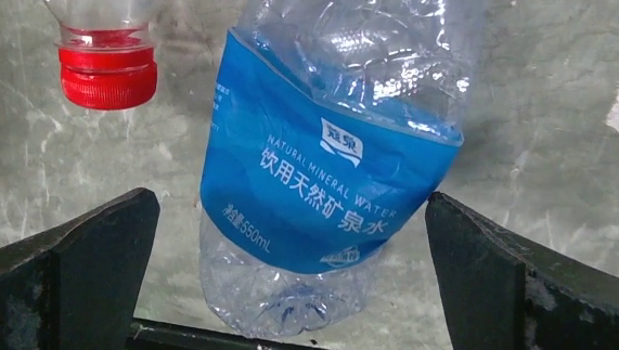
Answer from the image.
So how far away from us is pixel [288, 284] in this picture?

Approximately 170mm

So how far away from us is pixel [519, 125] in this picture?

Approximately 154mm

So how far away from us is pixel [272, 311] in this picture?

Approximately 177mm

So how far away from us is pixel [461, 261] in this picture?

Approximately 117mm

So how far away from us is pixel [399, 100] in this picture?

Approximately 131mm

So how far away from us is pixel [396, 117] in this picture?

Approximately 128mm

